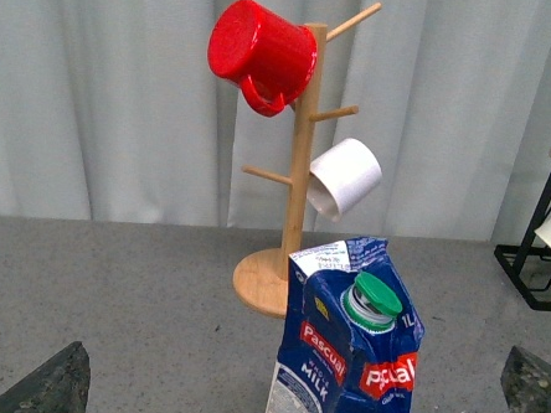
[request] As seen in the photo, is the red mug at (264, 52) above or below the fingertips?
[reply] above
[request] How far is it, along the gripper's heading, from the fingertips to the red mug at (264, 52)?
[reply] about 35.0 centimeters
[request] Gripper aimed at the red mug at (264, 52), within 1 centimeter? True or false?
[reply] false
